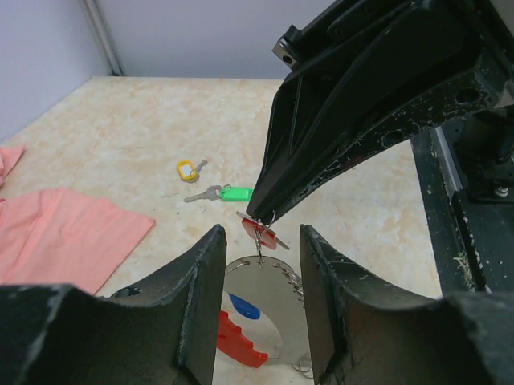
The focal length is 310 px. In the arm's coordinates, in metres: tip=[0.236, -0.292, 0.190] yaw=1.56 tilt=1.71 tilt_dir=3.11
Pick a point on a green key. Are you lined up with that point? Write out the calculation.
Green key: pixel (236, 194)
Going straight down, the gripper lands at: (290, 368)
Gap right in the picture ≈ -0.058 m
Gap up in the picture ≈ 0.210 m
Picture right, in the arm's axes = (cos(yaw), sin(yaw)) = (cos(1.56), sin(1.56)) = (0.011, 1.000)
Picture up, in the arm's axes = (-sin(yaw), cos(yaw)) = (-1.000, 0.011)
Move = gap right × picture right + gap up × picture up = -0.058 × (0.011, 1.000) + 0.210 × (-1.000, 0.011) = (-0.211, -0.056) m
Target = tip + move = (0.236, -0.292) + (-0.211, -0.056) = (0.025, -0.348) m
Distance to move = √((-0.211)² + (-0.056)²) = 0.218 m
Lined up (within 0.02 m)? 0.218 ≥ 0.02, so no
